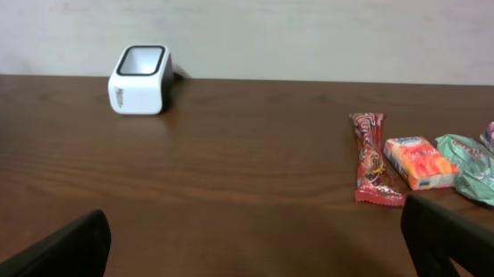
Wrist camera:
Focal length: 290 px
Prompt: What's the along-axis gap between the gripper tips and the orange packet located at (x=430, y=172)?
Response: Something like 20.2 cm.

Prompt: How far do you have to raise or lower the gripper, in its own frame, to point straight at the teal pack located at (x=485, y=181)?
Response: The gripper should go 11.0 cm down.

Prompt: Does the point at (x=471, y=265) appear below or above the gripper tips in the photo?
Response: In the photo, the point at (x=471, y=265) is below the gripper tips.

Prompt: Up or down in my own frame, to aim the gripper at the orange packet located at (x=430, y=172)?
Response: Shift down.

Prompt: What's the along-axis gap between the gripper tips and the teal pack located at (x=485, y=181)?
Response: Something like 17.7 cm.

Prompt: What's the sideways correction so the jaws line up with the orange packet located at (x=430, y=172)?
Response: Approximately 20.5 cm right.

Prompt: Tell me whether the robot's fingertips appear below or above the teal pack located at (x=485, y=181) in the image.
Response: The robot's fingertips appear below the teal pack located at (x=485, y=181) in the image.

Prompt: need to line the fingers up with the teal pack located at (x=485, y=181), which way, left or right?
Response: Right, judging by the image.

